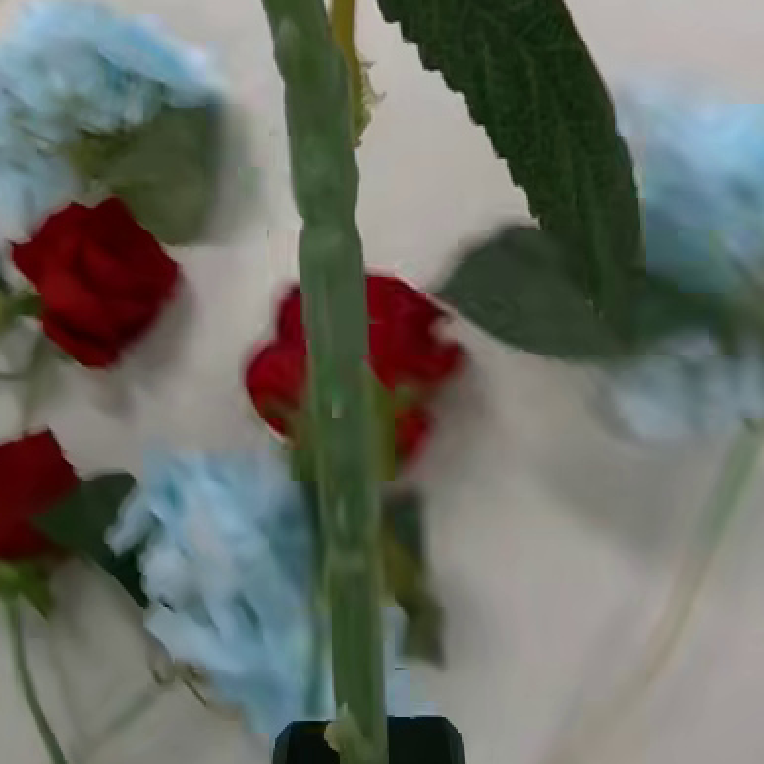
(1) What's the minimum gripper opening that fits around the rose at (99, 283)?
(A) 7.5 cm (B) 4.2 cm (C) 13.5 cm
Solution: (A)
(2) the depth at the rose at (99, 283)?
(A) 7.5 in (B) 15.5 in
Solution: (B)
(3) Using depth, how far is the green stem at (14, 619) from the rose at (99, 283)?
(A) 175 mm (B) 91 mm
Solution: (A)
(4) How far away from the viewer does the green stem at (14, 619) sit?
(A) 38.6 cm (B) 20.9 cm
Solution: (A)
